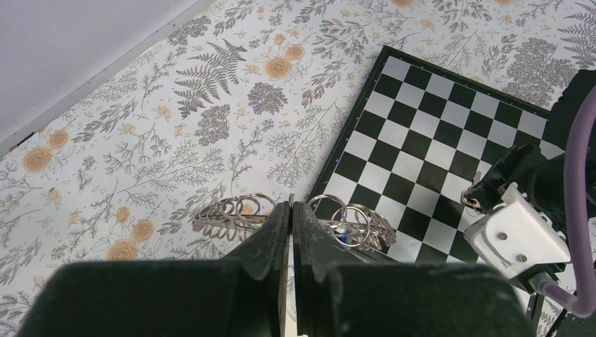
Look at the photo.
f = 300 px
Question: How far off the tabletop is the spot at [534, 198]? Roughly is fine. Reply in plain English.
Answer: Measured up from the tabletop, the spot at [534, 198] is at 7 inches.

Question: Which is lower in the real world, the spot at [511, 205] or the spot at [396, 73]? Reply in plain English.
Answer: The one that's lower is the spot at [396, 73].

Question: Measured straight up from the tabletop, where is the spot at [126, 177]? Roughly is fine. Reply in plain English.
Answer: The spot at [126, 177] is 0 inches above the tabletop.

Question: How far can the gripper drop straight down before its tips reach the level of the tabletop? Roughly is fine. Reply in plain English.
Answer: To bring its tips level with the tabletop, the hand must descend 11 inches.

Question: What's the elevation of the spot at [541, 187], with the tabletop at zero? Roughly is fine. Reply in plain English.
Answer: Measured up from the tabletop, the spot at [541, 187] is at 7 inches.

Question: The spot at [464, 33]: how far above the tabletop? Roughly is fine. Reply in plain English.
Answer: Measured up from the tabletop, the spot at [464, 33] is at 0 inches.

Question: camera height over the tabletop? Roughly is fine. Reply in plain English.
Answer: The lens's height over the tabletop is 16 inches.

